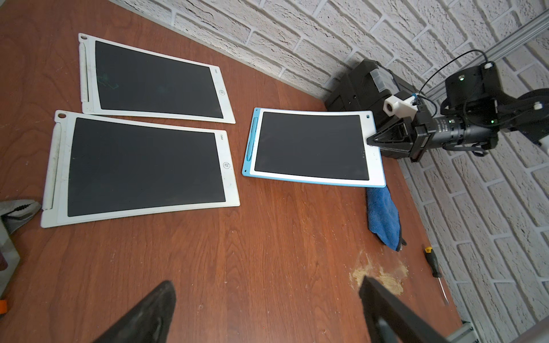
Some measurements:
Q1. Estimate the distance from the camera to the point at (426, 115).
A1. 38.1 cm

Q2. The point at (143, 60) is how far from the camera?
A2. 37.2 cm

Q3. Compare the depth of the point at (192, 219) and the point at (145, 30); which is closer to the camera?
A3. The point at (192, 219)

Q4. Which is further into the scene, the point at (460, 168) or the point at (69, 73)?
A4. The point at (460, 168)

